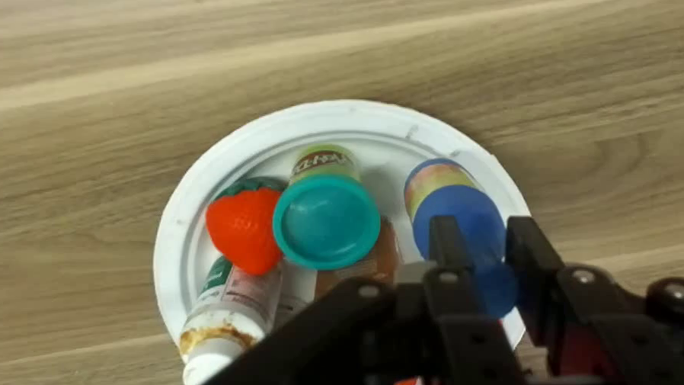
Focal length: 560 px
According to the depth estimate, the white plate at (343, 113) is 28.1 centimetres from the camera.
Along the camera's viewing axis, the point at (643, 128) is 30.0 centimetres out.
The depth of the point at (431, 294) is 12.0 centimetres.
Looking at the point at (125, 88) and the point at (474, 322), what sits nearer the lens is the point at (474, 322).
